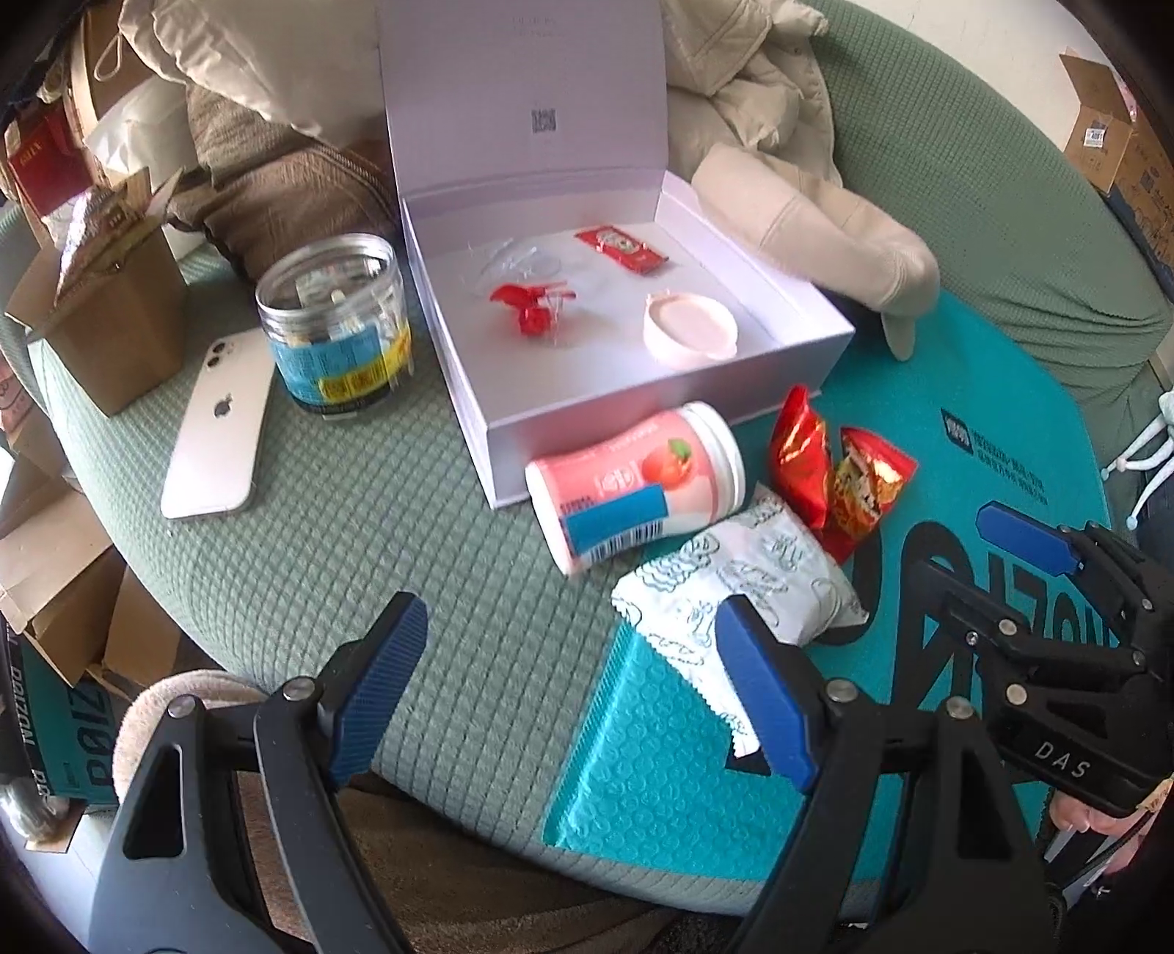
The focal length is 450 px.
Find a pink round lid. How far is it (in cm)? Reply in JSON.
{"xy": [690, 326], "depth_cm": 25.6}
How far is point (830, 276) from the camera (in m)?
0.21
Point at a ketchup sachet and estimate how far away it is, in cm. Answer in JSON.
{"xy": [621, 248], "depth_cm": 31.4}
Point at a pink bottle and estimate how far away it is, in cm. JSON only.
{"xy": [632, 488], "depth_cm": 16.7}
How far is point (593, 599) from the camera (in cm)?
19.1
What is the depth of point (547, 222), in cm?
32.0
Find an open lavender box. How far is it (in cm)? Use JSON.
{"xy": [624, 400], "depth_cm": 17.9}
